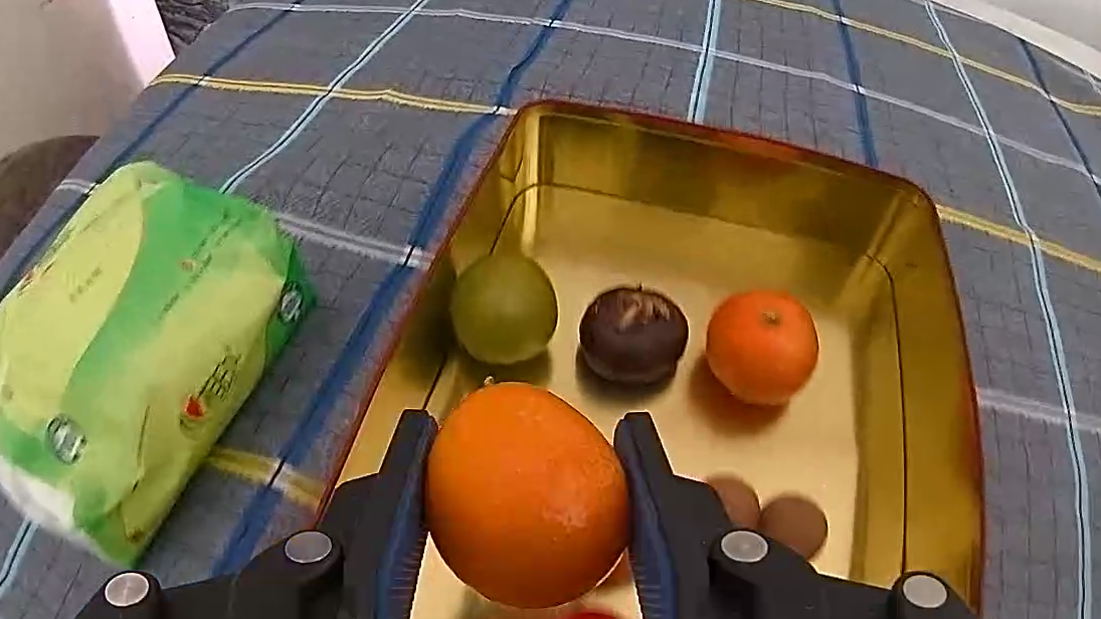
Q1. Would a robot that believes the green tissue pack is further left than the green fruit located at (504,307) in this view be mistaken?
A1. no

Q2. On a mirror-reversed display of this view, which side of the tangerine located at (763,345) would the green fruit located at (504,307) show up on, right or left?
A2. right

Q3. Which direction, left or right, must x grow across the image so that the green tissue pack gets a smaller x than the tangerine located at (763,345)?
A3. right

